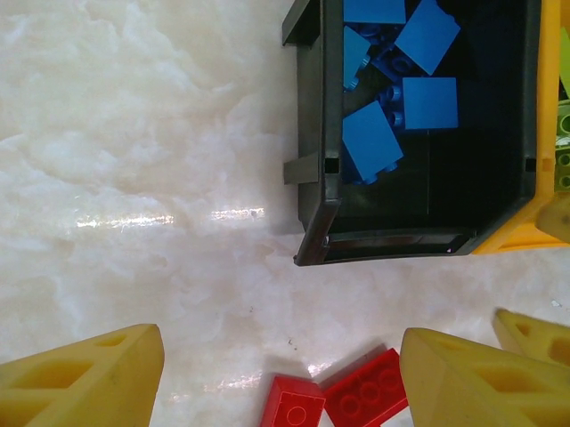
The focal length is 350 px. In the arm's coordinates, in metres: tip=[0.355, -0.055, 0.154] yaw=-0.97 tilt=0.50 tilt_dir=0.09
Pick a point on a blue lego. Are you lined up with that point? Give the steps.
Blue lego: at (367, 17)
Going straight down, the gripper lands at: (226, 264)
Gap right in the picture ~ 0.077 m
Gap up in the picture ~ 0.150 m
Picture right, in the arm's axes = (cos(yaw), sin(yaw)) = (cos(-0.97), sin(-0.97)) = (0.565, -0.825)
Picture up, in the arm's axes = (-sin(yaw), cos(yaw)) = (0.825, 0.565)
Move = gap right * picture right + gap up * picture up = 0.077 * (0.565, -0.825) + 0.150 * (0.825, 0.565) = (0.167, 0.021) m
Target = tip + move = (0.355, -0.055) + (0.167, 0.021) = (0.522, -0.034) m
Distance to move = sqrt(0.167**2 + 0.021**2) = 0.168 m
Lined up (within 0.02 m)? 0.168 >= 0.02, so no
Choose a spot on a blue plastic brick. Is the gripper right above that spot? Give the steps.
Blue plastic brick: at (430, 31)
Going straight down, the gripper lands at: (226, 264)
Gap right in the picture ~ 0.120 m
Gap up in the picture ~ 0.147 m
Picture right, in the arm's axes = (cos(yaw), sin(yaw)) = (cos(-0.97), sin(-0.97)) = (0.565, -0.825)
Picture up, in the arm's axes = (-sin(yaw), cos(yaw)) = (0.825, 0.565)
Move = gap right * picture right + gap up * picture up = 0.120 * (0.565, -0.825) + 0.147 * (0.825, 0.565) = (0.189, -0.016) m
Target = tip + move = (0.355, -0.055) + (0.189, -0.016) = (0.544, -0.071) m
Distance to move = sqrt(0.189**2 + (-0.016)**2) = 0.190 m
Lined up (within 0.02 m)? 0.190 >= 0.02, so no
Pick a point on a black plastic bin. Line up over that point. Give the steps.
Black plastic bin: at (461, 180)
Going straight down, the gripper lands at: (226, 264)
Gap right in the picture ~ 0.147 m
Gap up in the picture ~ 0.056 m
Picture right, in the arm's axes = (cos(yaw), sin(yaw)) = (cos(-0.97), sin(-0.97)) = (0.565, -0.825)
Picture up, in the arm's axes = (-sin(yaw), cos(yaw)) = (0.825, 0.565)
Move = gap right * picture right + gap up * picture up = 0.147 * (0.565, -0.825) + 0.056 * (0.825, 0.565) = (0.129, -0.090) m
Target = tip + move = (0.355, -0.055) + (0.129, -0.090) = (0.484, -0.145) m
Distance to move = sqrt(0.129**2 + (-0.090)**2) = 0.157 m
Lined up already (within 0.02 m)? 0.157 >= 0.02, so no
